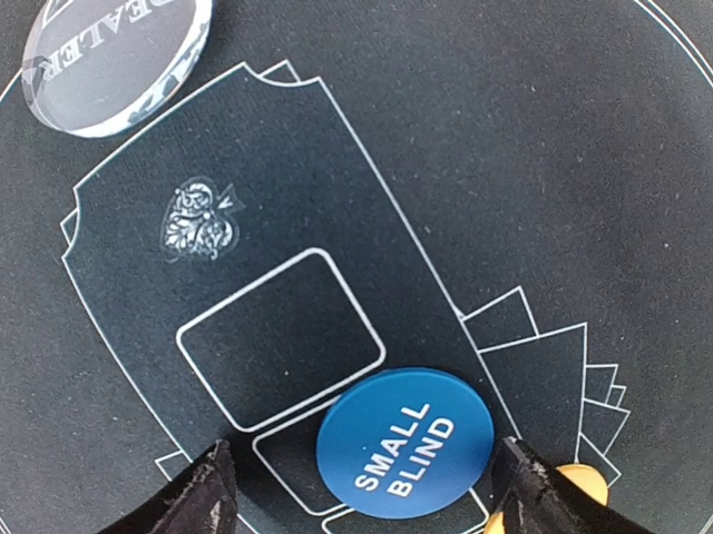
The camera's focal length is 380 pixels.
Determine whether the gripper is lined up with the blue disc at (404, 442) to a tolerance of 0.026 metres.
Yes
